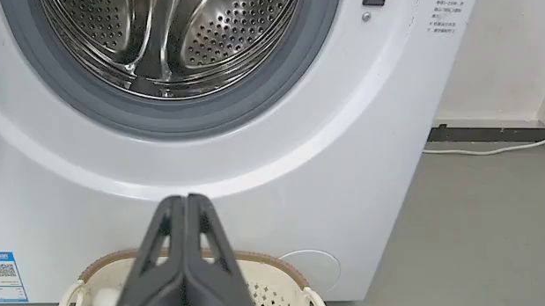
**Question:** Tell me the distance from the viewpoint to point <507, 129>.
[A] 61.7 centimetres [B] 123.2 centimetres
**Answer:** [B] 123.2 centimetres

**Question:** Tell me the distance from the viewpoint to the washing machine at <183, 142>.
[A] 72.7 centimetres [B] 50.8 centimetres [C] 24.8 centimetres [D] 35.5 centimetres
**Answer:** [B] 50.8 centimetres

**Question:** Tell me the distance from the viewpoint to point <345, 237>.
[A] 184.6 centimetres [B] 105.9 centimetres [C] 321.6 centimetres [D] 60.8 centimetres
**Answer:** [D] 60.8 centimetres

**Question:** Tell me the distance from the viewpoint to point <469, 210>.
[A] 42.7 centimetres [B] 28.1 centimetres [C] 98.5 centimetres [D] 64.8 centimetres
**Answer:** [C] 98.5 centimetres

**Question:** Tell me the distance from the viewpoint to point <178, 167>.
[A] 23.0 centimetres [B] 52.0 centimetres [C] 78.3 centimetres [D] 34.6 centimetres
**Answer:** [B] 52.0 centimetres

